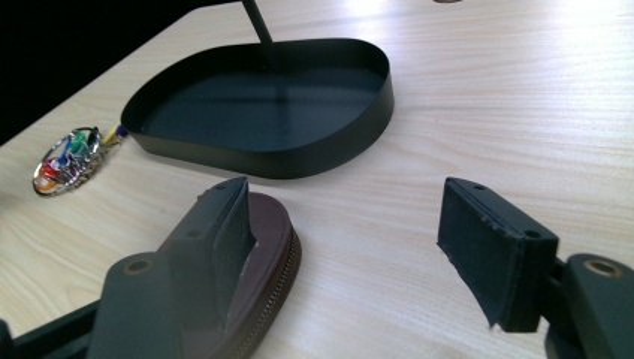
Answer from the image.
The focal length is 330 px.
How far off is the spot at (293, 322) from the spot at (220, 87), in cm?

30 cm

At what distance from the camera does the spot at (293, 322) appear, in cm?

17 cm

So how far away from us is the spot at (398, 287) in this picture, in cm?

16 cm

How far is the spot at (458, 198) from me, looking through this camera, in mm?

89 mm

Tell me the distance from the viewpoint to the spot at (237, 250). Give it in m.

0.09 m

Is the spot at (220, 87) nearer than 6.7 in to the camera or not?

no

